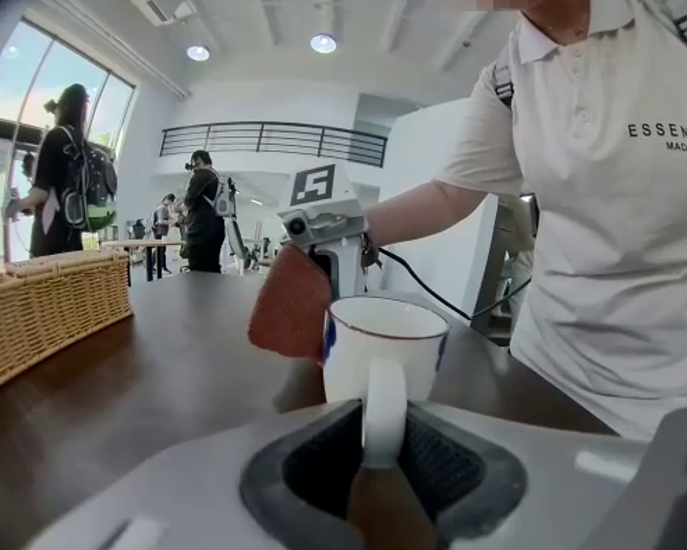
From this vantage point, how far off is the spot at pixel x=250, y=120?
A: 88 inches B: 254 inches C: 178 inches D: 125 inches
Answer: C
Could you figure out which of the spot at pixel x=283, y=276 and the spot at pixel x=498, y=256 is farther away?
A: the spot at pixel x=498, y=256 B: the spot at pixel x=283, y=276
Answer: A
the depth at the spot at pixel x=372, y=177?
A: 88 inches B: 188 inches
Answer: B
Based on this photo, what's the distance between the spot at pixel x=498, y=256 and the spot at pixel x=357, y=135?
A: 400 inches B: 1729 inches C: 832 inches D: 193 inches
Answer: D
